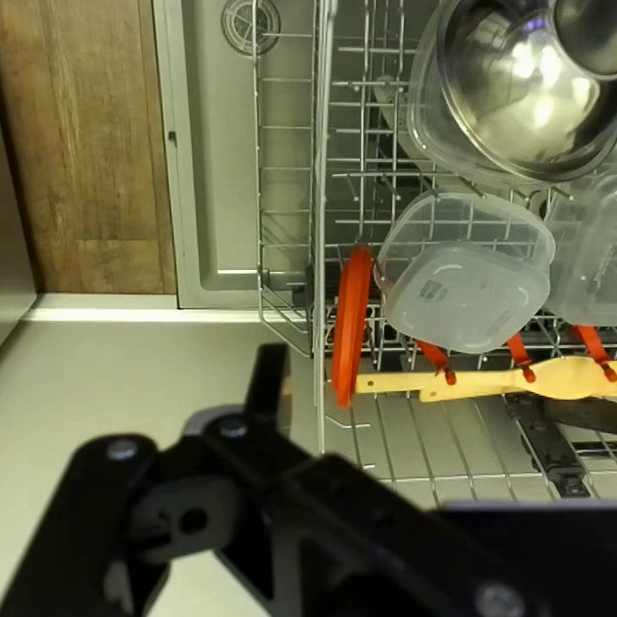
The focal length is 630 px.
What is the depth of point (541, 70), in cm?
51.0
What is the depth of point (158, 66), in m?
0.884
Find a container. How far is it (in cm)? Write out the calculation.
Pixel: (467, 249)
Opposite edges: (384, 243), (546, 297)
Span in the image = √((546 − 384)² + (297 − 243)²) = 171 px
Real span ≈ 16.4 cm
Depth = focal length × real span / span in the image = 630 × 16.4 / 171 = 60.4 cm
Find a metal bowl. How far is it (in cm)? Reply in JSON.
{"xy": [539, 61], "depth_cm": 50.7}
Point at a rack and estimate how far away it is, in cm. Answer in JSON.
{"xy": [444, 451], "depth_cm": 71.1}
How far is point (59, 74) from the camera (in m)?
1.035
